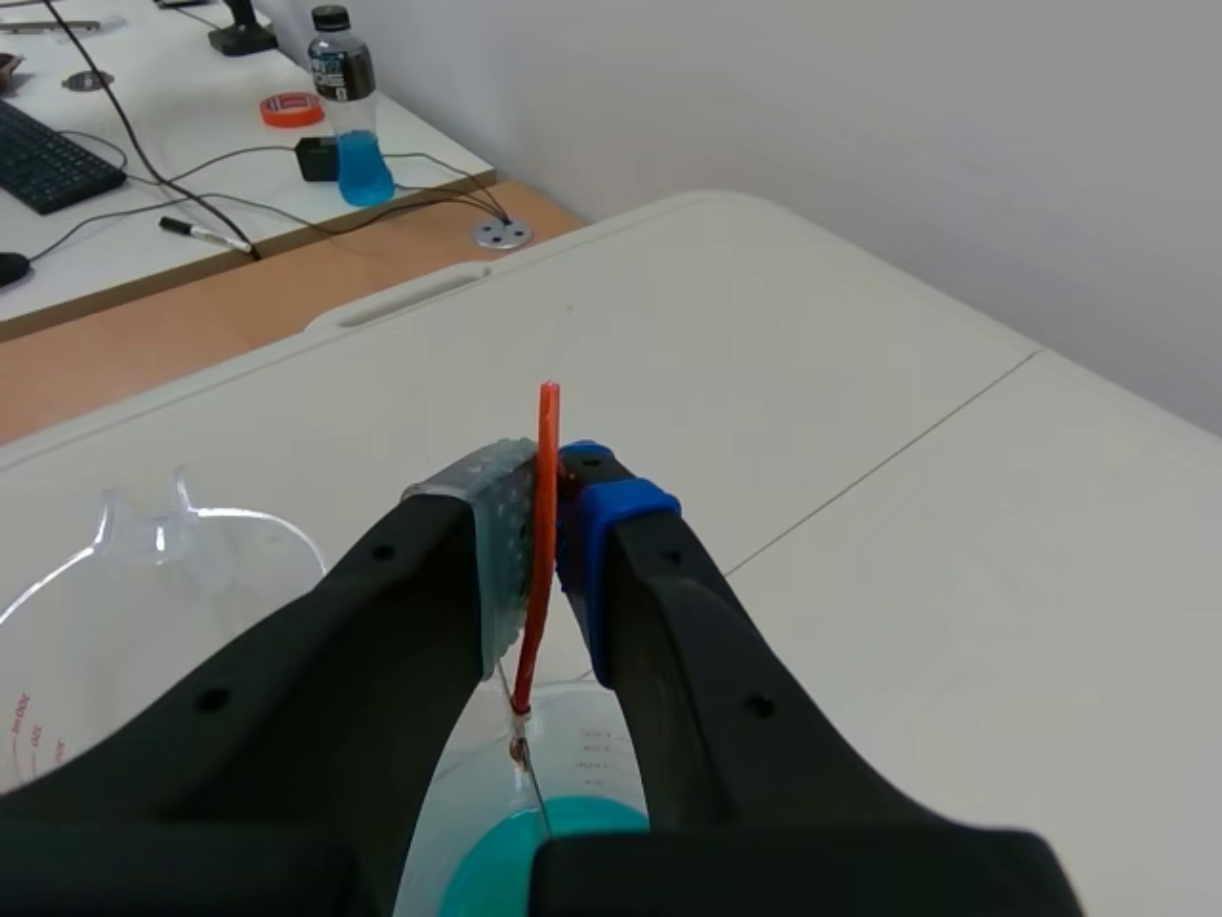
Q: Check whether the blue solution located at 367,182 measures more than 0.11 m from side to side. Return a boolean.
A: false
